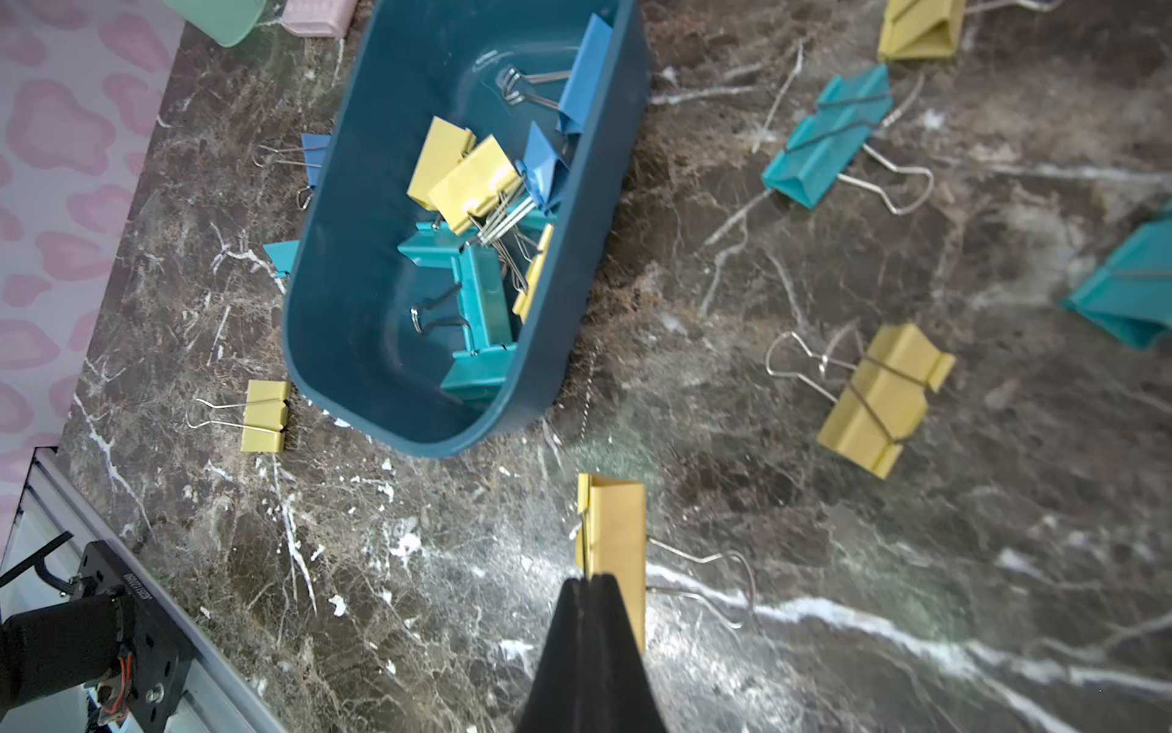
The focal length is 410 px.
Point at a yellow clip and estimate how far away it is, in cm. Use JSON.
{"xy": [449, 141], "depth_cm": 26.3}
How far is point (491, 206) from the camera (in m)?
0.247
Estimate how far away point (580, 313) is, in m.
0.213
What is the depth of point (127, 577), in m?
0.375
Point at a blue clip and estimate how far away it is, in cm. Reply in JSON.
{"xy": [583, 80], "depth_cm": 21.8}
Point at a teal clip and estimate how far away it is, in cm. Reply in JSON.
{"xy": [832, 133], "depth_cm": 16.7}
